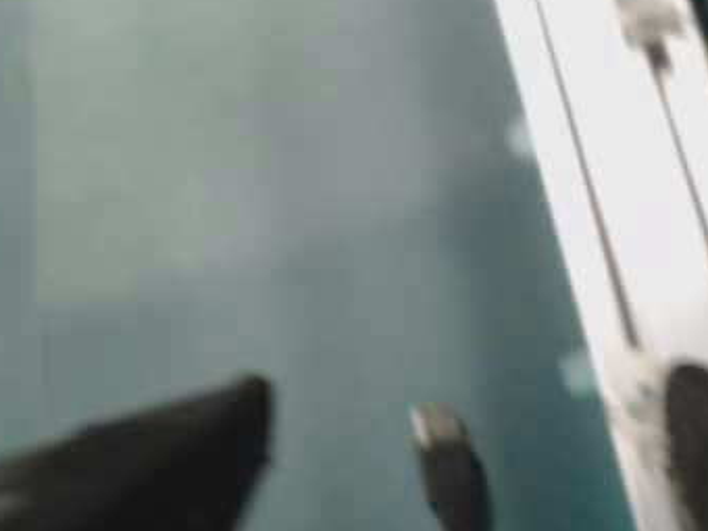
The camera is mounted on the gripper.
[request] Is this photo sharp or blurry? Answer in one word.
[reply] Blurry
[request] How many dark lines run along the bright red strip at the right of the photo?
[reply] The strip at the right is white, not red, and two dark lines can be seen along it.
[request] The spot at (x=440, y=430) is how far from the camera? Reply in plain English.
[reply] 0.420 metres from the camera.
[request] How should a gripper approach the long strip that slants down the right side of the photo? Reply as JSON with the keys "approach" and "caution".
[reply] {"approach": "move in slowly and line the fingers up with its slanted edge", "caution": "get a clearer view before making contact and use light force"}
